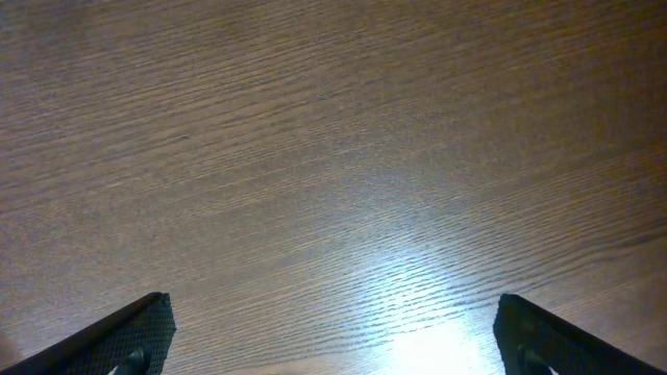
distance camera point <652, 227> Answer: 266mm
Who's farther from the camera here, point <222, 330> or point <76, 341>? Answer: point <222, 330>
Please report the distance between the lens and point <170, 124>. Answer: 196mm
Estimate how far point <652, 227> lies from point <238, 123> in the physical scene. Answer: 325mm
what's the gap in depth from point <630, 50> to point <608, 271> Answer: 42mm
